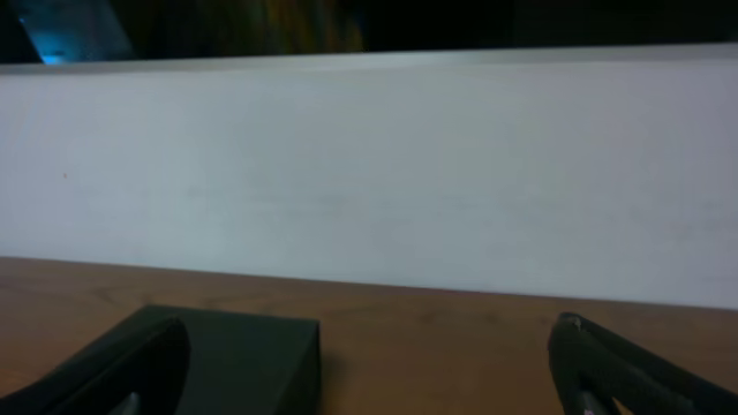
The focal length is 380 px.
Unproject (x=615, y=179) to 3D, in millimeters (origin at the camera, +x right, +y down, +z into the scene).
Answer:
(365, -39, 544)

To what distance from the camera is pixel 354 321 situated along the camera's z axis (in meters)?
0.529

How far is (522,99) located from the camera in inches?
21.26

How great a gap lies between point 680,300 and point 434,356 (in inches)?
16.56

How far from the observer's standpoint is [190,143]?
647mm

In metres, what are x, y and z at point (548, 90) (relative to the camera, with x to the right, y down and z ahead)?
(0.261, -0.165, 0.531)

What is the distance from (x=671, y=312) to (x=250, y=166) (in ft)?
2.279

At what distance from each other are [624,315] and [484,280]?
0.200 metres

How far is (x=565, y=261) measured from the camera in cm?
58.5

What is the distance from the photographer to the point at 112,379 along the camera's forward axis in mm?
67

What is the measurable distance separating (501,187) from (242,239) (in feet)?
1.475

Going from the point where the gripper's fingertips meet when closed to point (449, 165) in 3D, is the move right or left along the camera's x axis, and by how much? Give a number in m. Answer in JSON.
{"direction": "right", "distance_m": 0.129}

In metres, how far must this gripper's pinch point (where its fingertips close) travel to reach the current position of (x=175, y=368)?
0.046

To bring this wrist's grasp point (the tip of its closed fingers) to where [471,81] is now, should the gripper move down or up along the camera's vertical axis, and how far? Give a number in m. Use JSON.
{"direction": "up", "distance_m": 0.217}

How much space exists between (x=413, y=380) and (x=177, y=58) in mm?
636

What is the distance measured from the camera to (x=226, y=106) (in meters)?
0.619

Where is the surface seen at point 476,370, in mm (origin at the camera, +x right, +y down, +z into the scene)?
(128, 190, 430)

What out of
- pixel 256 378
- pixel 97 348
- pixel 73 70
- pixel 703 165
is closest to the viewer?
pixel 256 378

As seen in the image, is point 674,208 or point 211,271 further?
point 211,271

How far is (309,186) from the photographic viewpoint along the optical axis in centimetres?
62.8

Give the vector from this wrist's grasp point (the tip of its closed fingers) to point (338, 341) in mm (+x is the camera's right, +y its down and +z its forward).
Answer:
(-35, 141, 389)

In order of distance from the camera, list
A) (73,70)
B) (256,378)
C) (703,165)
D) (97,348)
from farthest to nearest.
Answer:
(73,70) → (703,165) → (97,348) → (256,378)

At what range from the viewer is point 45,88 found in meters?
0.670

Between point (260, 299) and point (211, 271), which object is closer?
point (260, 299)

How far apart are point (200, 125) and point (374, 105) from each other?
301mm

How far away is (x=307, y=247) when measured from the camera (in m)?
0.655

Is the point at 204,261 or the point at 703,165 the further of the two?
the point at 204,261
